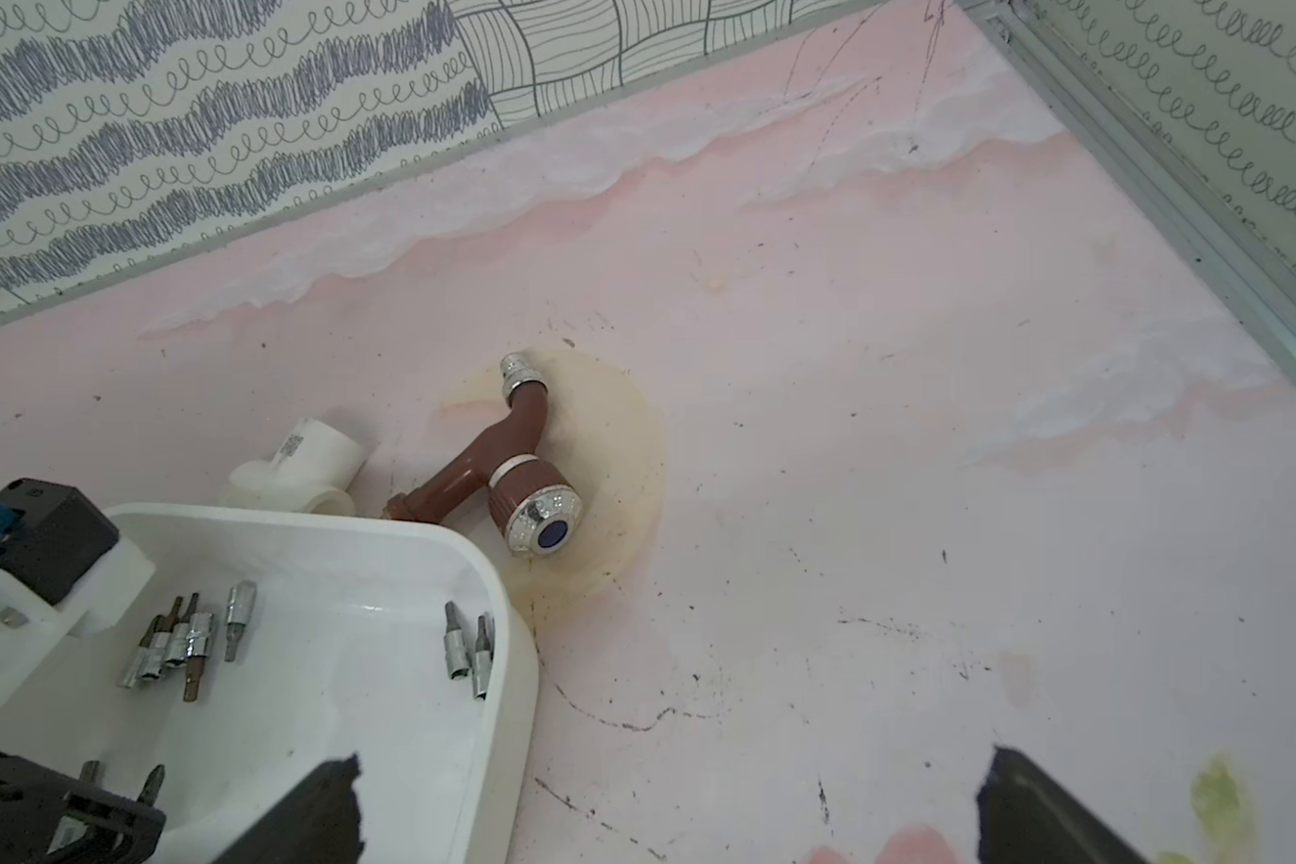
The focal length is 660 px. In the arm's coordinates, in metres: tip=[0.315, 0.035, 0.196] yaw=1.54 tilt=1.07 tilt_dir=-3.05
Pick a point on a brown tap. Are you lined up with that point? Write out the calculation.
Brown tap: pixel (536, 507)
Where the gripper would land, going straight down: (764, 849)
Offset right in the image ~ -0.089 m
Offset up in the image ~ 0.118 m
Image right, in the arm's axes = (cos(yaw), sin(yaw)) = (cos(1.54), sin(1.54)) = (0.031, 1.000)
Image up, in the arm's axes = (-sin(yaw), cos(yaw)) = (-1.000, 0.031)
Move = offset right * image right + offset up * image up = -0.089 * (0.031, 1.000) + 0.118 * (-1.000, 0.031) = (-0.121, -0.085) m
Target = tip + move = (0.315, 0.035) + (-0.121, -0.085) = (0.194, -0.050) m
Distance to move = sqrt((-0.121)**2 + (-0.085)**2) = 0.148 m
Lined up (within 0.02 m)? 0.148 >= 0.02, so no
